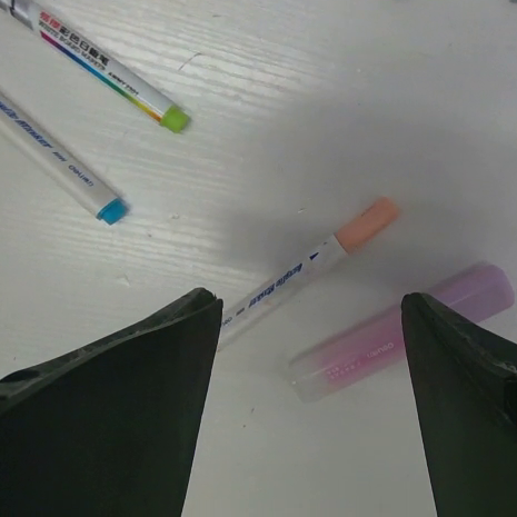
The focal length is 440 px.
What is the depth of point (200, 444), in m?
0.239
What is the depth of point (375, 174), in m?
0.204
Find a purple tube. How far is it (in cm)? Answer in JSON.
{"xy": [374, 341], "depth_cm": 21.7}
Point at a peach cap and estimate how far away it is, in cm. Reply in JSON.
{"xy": [367, 222], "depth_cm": 20.4}
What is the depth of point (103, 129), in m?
0.190
